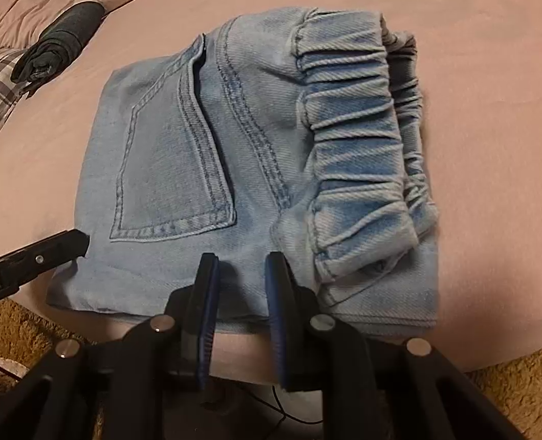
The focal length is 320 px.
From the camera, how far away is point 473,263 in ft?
0.355

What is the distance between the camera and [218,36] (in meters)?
0.120

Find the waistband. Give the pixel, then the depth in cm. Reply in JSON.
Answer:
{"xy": [353, 137], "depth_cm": 10.0}

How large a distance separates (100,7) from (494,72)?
0.789 meters

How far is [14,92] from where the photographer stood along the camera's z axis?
1.887 ft

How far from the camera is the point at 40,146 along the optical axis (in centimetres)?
34.4

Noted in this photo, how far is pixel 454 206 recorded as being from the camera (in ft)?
0.395

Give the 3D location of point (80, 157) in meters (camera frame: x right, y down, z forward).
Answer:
(-0.193, -0.059, 0.272)

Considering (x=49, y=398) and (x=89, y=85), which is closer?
(x=49, y=398)

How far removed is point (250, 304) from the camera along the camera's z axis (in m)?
0.126

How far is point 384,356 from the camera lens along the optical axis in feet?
0.240

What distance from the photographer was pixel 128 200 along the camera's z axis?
6.98 inches

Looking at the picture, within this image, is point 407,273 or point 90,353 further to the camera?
point 407,273

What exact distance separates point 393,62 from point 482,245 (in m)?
0.086

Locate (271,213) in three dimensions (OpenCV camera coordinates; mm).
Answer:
(0, -3, 131)

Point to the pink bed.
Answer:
(501, 3)

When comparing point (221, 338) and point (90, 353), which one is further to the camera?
point (221, 338)

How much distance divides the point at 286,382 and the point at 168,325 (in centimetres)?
3.4

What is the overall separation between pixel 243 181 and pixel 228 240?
26mm
